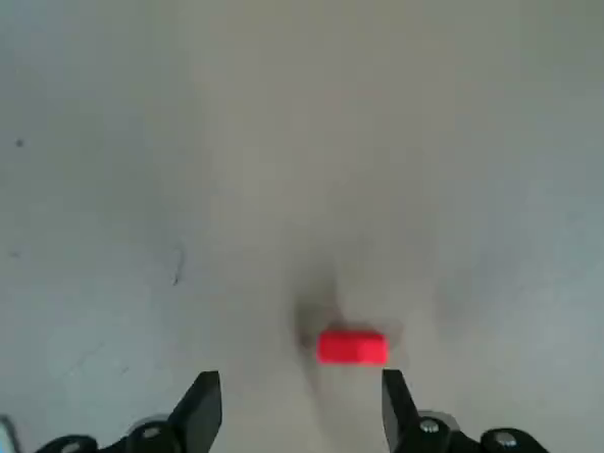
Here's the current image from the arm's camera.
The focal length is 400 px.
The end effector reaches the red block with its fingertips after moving 1.5 cm to the right, 0.7 cm up and 2.4 cm forward.
